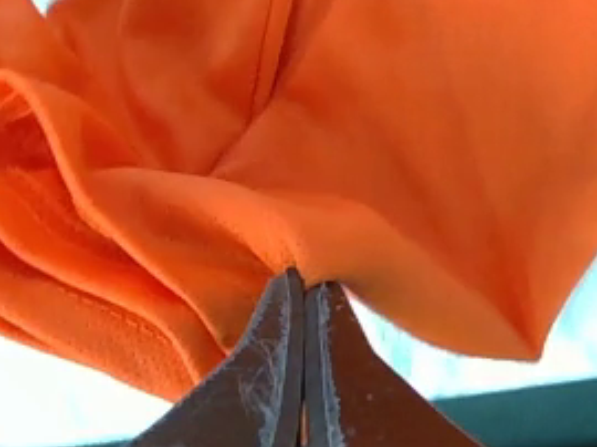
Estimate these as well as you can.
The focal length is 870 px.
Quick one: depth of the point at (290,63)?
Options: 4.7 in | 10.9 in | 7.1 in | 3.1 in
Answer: 10.9 in
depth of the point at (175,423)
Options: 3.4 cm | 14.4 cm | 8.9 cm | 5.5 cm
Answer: 8.9 cm
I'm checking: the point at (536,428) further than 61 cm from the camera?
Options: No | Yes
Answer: No
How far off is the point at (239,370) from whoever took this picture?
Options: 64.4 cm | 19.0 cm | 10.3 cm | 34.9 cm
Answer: 10.3 cm
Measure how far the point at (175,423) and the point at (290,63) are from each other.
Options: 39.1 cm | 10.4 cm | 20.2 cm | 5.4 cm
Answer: 20.2 cm
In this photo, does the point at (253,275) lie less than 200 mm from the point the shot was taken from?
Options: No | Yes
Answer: Yes
